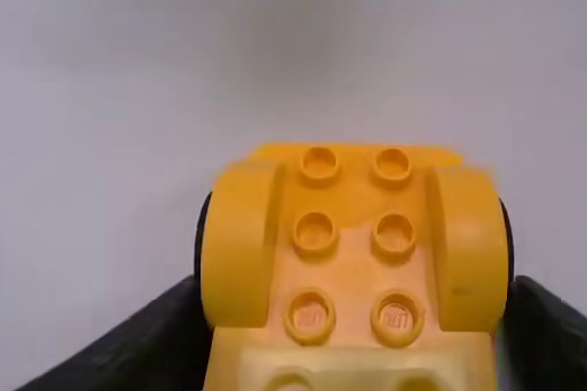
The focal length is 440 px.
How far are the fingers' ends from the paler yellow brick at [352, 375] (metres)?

0.024 metres.

